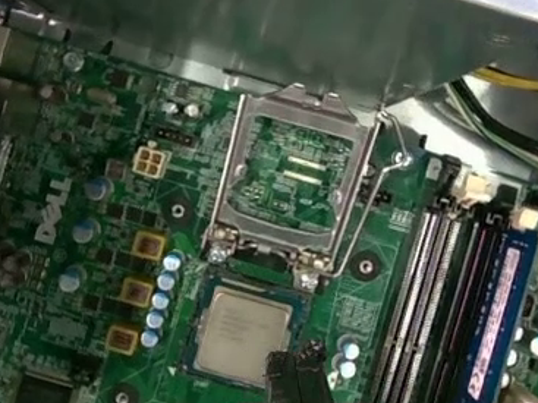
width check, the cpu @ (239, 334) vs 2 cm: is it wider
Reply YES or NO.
YES

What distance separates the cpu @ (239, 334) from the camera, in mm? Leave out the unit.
217

